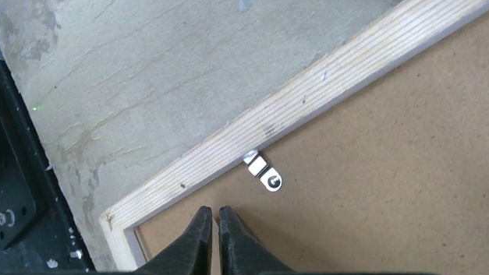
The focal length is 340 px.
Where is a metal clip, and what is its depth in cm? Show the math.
Location: (260, 168)
Edges: (246, 153), (279, 188)
Apparent span = √((279 - 246)² + (188 - 153)²) = 48 px
Real span ≈ 2.0 cm
Depth = focal length · real span / apparent span = 340 · 2.0 / 48 = 14.2 cm
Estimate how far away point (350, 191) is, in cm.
12.6
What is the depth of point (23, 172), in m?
0.241
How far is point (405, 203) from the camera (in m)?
0.117
